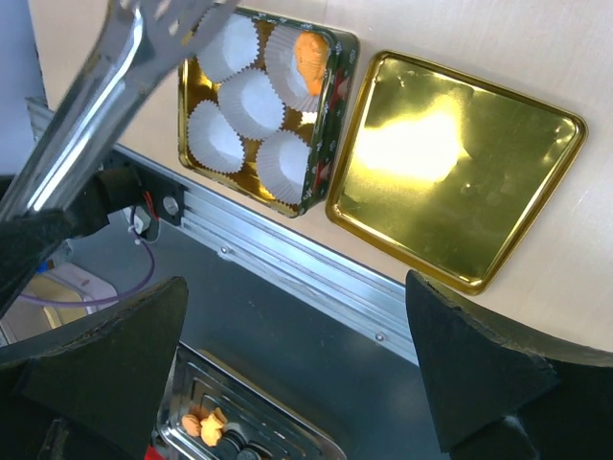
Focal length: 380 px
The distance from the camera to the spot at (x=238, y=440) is 617 millimetres.
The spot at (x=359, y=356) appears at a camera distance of 473 millimetres.
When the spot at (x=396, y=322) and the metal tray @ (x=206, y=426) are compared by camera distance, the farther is the metal tray @ (x=206, y=426).
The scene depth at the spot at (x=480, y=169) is 316 millimetres.
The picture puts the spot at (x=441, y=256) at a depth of 363 millimetres.
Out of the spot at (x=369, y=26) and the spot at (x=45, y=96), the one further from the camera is the spot at (x=45, y=96).
